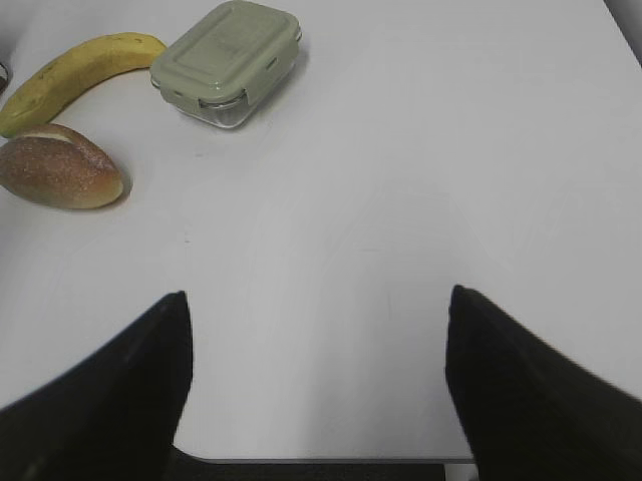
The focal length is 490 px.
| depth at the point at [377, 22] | 0.572 metres |
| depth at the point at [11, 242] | 0.426 metres |
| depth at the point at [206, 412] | 0.332 metres |
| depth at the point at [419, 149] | 0.452 metres |
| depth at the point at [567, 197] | 0.408 metres |
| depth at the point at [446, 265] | 0.381 metres |
